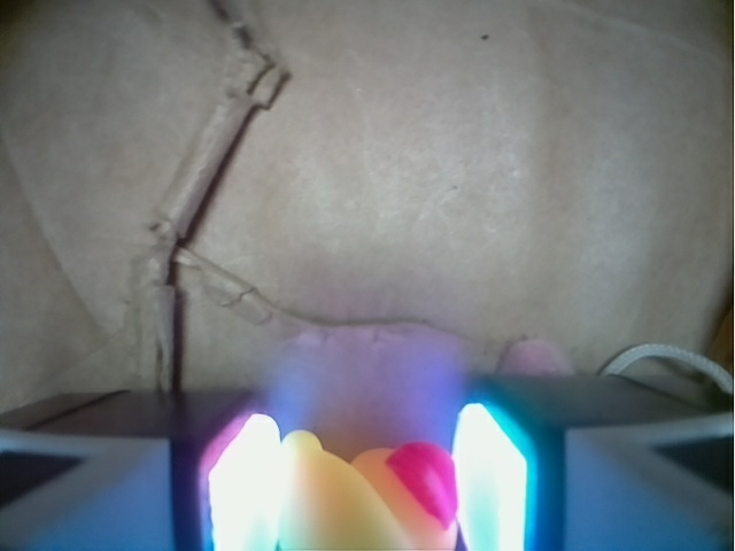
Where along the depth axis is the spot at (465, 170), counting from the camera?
3.0 inches
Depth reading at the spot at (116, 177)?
3.1 inches
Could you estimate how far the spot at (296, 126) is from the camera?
3.1 inches
